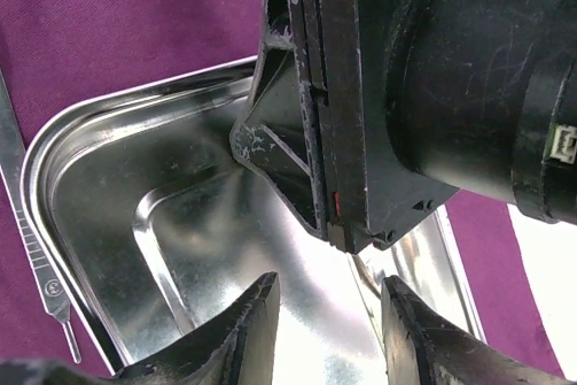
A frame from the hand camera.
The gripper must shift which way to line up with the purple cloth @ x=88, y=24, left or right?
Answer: left
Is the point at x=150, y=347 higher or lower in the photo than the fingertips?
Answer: lower
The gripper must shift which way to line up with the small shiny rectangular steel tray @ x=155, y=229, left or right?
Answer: left
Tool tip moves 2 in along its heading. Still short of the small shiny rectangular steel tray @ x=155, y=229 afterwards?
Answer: no
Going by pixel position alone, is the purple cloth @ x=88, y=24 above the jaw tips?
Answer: yes
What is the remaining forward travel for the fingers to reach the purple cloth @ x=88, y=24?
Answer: 0.089 m
